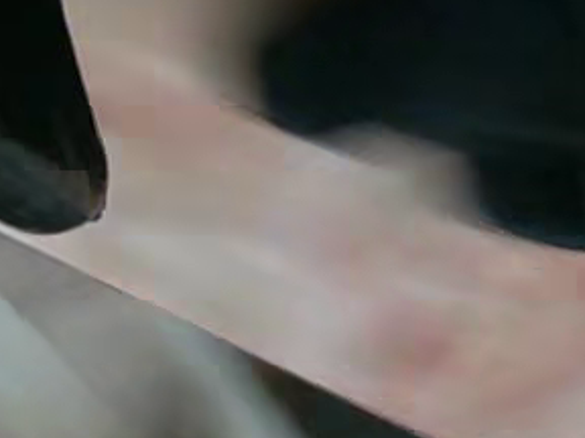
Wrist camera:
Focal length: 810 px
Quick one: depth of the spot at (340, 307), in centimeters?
Approximately 24 centimeters.

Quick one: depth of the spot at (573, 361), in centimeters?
Approximately 28 centimeters.

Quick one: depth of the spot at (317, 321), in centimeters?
Approximately 24 centimeters.

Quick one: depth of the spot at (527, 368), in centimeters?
Approximately 28 centimeters.

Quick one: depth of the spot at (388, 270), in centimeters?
Approximately 23 centimeters.

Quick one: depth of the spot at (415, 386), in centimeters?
Approximately 27 centimeters.

